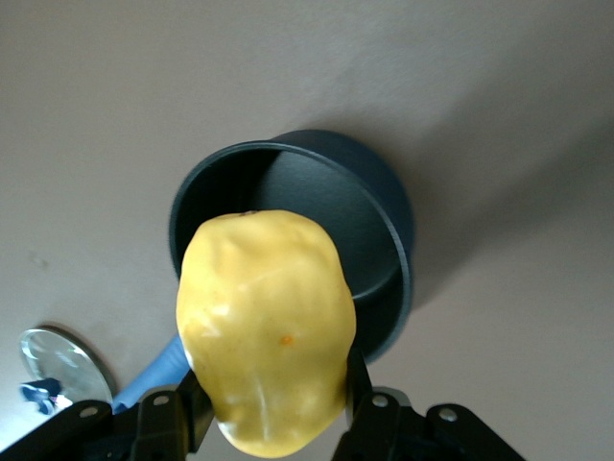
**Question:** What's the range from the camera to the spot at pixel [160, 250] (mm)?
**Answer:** The spot at pixel [160, 250] sits about 386 mm away.

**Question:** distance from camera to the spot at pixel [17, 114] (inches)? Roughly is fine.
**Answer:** The camera is 15 in from the spot at pixel [17, 114].

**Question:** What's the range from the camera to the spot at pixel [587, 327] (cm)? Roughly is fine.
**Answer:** Around 27 cm.

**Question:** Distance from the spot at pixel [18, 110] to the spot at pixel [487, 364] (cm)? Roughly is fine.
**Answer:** Looks like 52 cm.

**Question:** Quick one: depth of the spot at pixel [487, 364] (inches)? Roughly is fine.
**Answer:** Maybe 12 in.

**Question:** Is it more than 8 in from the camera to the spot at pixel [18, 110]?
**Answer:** yes

